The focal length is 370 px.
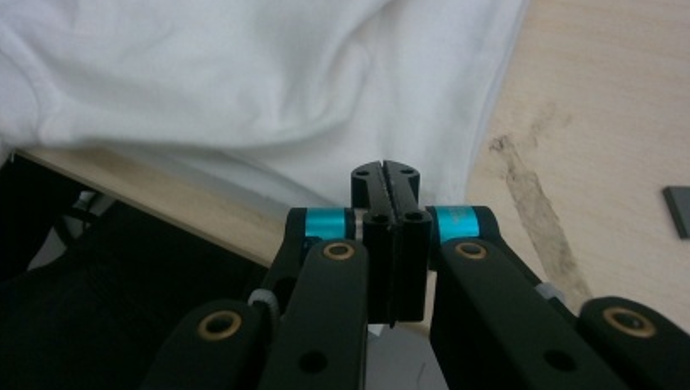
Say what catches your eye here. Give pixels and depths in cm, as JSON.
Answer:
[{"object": "white cloth", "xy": [242, 78], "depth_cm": 15.1}]

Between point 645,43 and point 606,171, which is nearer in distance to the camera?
point 606,171

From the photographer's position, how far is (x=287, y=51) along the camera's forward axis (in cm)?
15.5

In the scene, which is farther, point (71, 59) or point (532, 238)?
point (71, 59)

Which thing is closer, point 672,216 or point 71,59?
point 672,216

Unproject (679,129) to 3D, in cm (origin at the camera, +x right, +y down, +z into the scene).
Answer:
(13.5, -2.7, 14.7)

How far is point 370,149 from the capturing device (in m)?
0.144

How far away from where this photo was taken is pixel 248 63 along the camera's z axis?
0.508 feet

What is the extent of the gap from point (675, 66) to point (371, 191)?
165 mm

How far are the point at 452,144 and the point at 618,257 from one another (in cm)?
6.9

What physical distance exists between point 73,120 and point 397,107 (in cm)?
12.9

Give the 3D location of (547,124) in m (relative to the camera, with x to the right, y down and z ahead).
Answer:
(0.084, -0.029, 0.151)

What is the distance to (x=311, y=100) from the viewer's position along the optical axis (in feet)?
0.481

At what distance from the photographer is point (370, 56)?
15.8 centimetres

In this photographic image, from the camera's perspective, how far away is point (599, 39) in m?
0.171

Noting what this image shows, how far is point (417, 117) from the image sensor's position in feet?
0.485

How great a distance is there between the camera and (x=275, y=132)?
141mm

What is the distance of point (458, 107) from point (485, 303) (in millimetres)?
104
